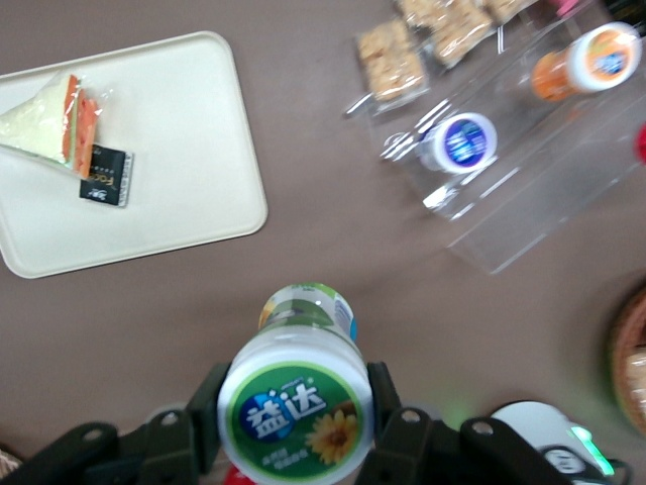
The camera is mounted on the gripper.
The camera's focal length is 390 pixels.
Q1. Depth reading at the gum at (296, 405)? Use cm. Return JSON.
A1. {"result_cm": 12.8}

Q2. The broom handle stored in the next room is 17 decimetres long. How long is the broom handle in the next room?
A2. 17 decimetres

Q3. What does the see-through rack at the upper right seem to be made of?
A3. It seems to be made of clear plastic.

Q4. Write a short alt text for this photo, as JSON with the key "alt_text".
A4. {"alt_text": "A gripper holding a white bottle with a green label above a brownish-grey surface, with a white tray and a clear rack of bottles beyond."}

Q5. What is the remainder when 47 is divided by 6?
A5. The remainder is 5.

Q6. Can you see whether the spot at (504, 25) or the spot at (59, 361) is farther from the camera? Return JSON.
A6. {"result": "spot at (59, 361)"}

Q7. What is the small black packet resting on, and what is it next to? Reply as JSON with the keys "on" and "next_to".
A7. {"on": "white tray", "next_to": "wrapped triangular sandwich"}

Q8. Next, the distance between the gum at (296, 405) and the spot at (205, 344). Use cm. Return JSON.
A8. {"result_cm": 48.9}

